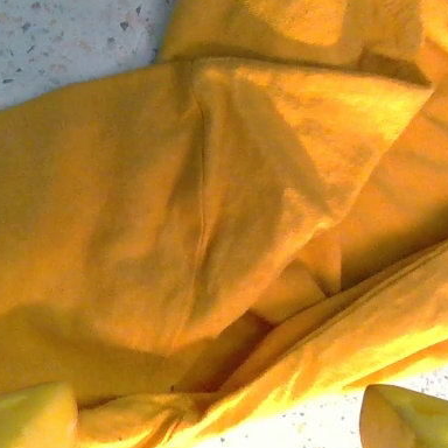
How far away along the pointing direction is the yellow cloth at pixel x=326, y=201 from the gripper fingertips in mm? 86 millimeters
In image terms, is the yellow cloth left of the end effector? Write 1 for yes and 0 for no. 0
